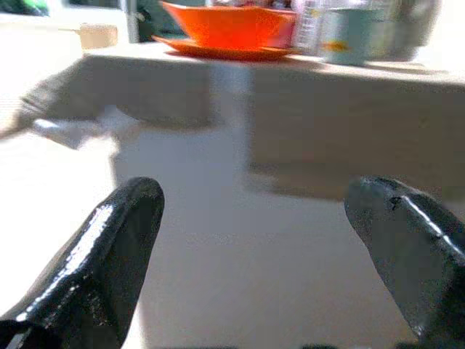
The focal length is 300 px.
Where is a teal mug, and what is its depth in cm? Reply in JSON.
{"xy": [347, 33], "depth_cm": 44.4}
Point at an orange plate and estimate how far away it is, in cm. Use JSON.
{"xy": [186, 46], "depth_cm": 40.7}
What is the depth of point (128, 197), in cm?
7.8
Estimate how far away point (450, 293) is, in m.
0.061
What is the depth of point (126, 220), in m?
0.071
